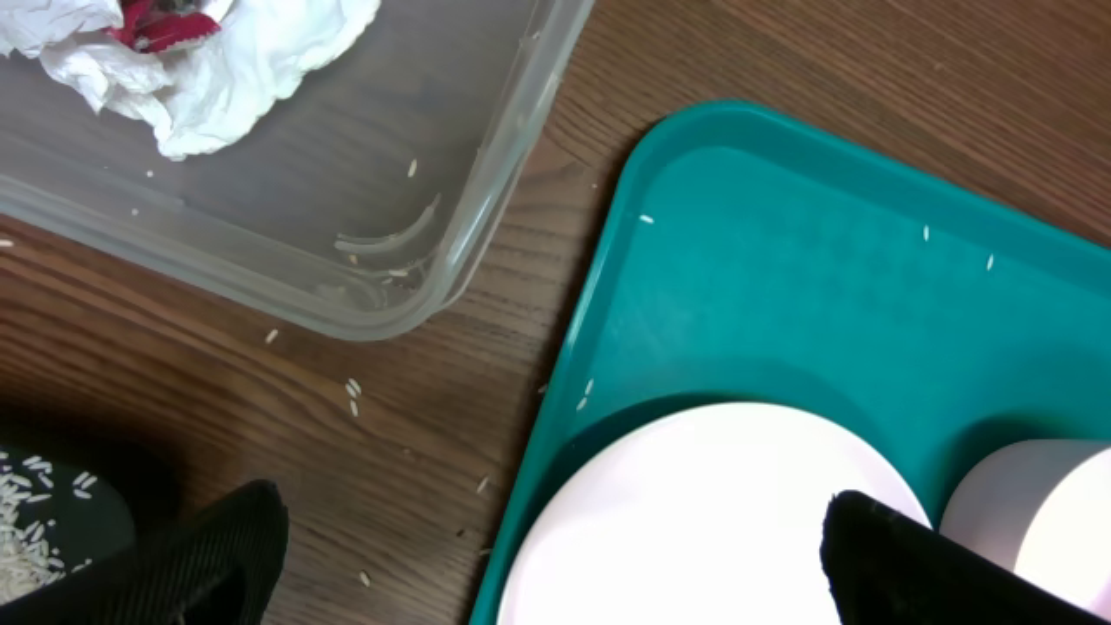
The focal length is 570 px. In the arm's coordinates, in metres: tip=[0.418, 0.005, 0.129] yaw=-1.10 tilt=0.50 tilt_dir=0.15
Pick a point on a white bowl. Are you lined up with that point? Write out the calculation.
White bowl: pixel (672, 540)
Spot straight below the gripper: (498, 401)
Offset right in the picture ≈ 0.072 m
Offset up in the picture ≈ -0.058 m
Picture right, in the arm's axes = (cos(yaw), sin(yaw)) = (cos(-1.10), sin(-1.10)) = (0.454, -0.891)
Picture up, in the arm's axes = (-sin(yaw), cos(yaw)) = (0.891, 0.454)
Move = offset right × picture right + offset up × picture up = 0.072 × (0.454, -0.891) + (-0.058) × (0.891, 0.454) = (-0.019, -0.090) m
New position = tip + move = (0.418, 0.005) + (-0.019, -0.090) = (0.399, -0.085) m
Distance to move = √((-0.019)² + (-0.090)²) = 0.092 m
Lined up (within 0.02 m)? 0.092 ≥ 0.02, so no
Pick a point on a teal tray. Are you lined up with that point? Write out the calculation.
Teal tray: pixel (804, 294)
Spot straight below the gripper: (498, 401)
Offset right in the picture ≈ 0.133 m
Offset up in the picture ≈ 0.046 m
Picture right, in the arm's axes = (cos(yaw), sin(yaw)) = (cos(-1.10), sin(-1.10)) = (0.454, -0.891)
Picture up, in the arm's axes = (-sin(yaw), cos(yaw)) = (0.891, 0.454)
Move = offset right × picture right + offset up × picture up = 0.133 × (0.454, -0.891) + 0.046 × (0.891, 0.454) = (0.101, -0.098) m
New position = tip + move = (0.418, 0.005) + (0.101, -0.098) = (0.519, -0.093) m
Distance to move = √(0.101² + (-0.098)²) = 0.141 m
Lined up (within 0.02 m)? 0.141 ≥ 0.02, so no
